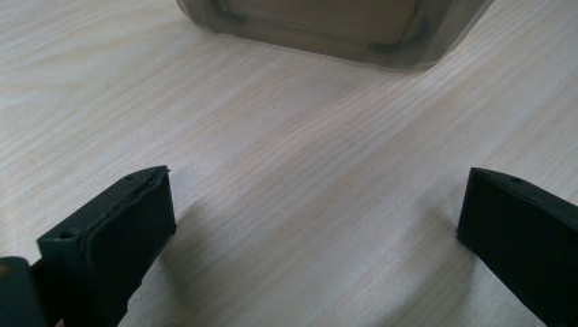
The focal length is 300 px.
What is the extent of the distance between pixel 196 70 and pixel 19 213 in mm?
83

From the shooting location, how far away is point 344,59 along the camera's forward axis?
0.133 meters

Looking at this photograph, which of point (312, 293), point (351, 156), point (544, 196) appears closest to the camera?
point (544, 196)

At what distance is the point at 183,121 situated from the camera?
4.65 inches

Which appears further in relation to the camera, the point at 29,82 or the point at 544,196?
the point at 29,82

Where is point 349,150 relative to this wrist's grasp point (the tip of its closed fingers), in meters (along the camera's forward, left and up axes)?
(0.000, -0.014, 0.013)

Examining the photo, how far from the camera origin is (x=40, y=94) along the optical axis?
0.123 meters

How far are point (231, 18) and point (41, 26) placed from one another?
9.1 centimetres

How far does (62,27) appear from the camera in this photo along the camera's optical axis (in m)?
0.140

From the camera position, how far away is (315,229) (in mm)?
101

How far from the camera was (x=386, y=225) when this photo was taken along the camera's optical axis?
102 millimetres

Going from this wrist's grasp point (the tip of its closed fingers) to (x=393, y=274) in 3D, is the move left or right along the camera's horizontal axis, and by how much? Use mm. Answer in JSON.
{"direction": "right", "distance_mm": 24}

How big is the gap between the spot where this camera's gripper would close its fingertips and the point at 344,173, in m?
0.012

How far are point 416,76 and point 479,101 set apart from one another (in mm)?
28

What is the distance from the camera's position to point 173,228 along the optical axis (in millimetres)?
99

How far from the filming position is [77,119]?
0.387 feet

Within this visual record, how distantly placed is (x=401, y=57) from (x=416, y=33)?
0.017 meters

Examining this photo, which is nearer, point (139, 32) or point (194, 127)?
point (194, 127)

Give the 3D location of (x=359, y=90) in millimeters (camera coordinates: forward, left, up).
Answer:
(126, -30, 31)

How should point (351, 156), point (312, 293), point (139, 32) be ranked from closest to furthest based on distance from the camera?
1. point (312, 293)
2. point (351, 156)
3. point (139, 32)

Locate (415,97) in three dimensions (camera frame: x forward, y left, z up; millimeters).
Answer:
(125, -53, 28)

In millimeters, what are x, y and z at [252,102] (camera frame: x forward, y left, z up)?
(122, 15, 25)

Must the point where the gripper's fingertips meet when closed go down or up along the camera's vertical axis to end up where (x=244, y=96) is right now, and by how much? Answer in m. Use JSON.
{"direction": "up", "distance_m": 0.036}

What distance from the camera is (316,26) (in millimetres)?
140

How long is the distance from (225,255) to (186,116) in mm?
58

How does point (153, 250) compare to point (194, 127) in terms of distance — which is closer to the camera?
point (153, 250)

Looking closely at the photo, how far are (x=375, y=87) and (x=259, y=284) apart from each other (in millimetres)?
91
